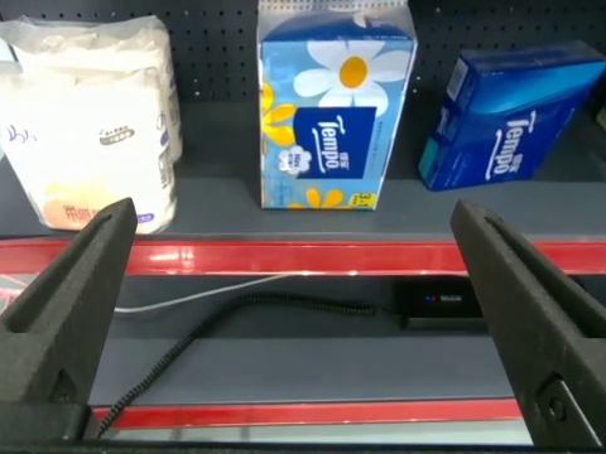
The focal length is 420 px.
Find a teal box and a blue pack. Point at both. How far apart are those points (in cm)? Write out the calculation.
Teal box: at (335, 54), depth ≈ 35.5 cm
Blue pack: at (518, 90), depth ≈ 42.2 cm
Difference in the image plane ≈ 19.6 cm
Depth difference = 42.2 - 35.5 = 6.7 cm
Distance = √(difference in the image plane² + depth difference²) = √(19.6² + 6.7²) = 20.7 cm
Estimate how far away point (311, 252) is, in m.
0.459
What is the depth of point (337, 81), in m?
0.371
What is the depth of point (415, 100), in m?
0.636
